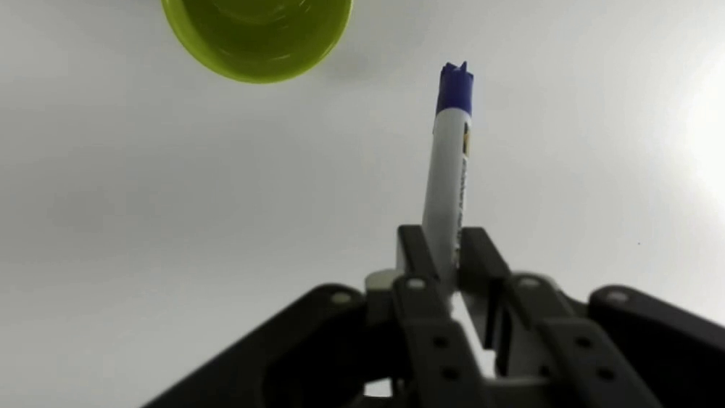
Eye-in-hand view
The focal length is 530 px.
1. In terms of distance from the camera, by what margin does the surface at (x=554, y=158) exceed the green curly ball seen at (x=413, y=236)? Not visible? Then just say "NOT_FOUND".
NOT_FOUND
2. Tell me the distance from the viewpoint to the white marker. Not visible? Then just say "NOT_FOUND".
About 0.185 m.
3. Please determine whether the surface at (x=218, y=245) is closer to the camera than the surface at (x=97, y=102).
No.
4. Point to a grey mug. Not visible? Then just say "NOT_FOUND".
NOT_FOUND
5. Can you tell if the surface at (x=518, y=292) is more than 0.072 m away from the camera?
Yes.
